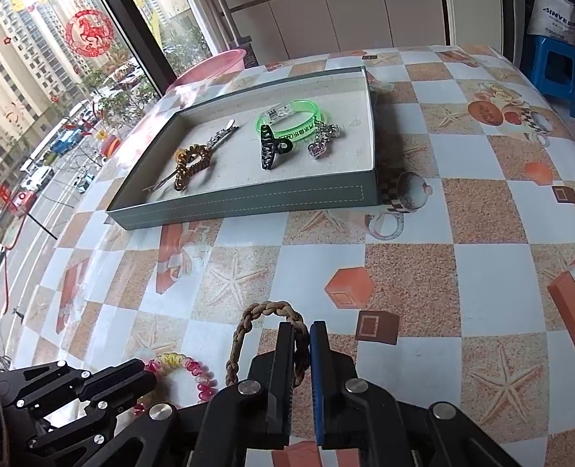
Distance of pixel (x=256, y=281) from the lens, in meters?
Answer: 0.208
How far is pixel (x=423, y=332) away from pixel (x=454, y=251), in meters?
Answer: 0.062
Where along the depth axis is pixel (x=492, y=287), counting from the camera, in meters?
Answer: 0.146
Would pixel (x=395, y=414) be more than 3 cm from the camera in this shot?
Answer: yes
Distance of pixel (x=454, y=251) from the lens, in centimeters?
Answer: 17.1
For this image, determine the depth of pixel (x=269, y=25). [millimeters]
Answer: 1247
